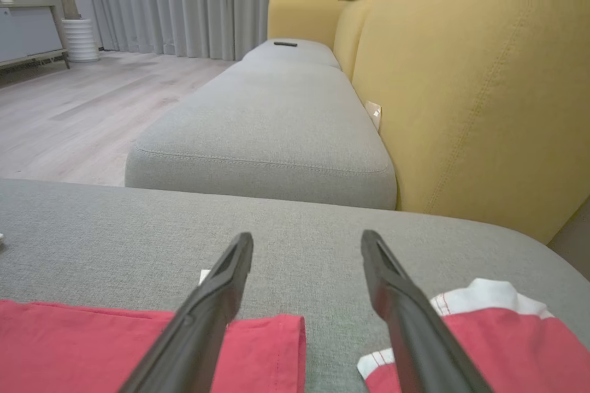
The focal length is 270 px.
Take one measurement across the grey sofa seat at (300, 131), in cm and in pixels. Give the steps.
Actual size ≈ 49.9 cm
Edge pixels: (158, 119), (380, 139)
Apparent size = √((380 − 158)² + (139 − 119)²) = 223 px
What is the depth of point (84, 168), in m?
1.04
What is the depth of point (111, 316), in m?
0.18
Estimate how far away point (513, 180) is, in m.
0.43
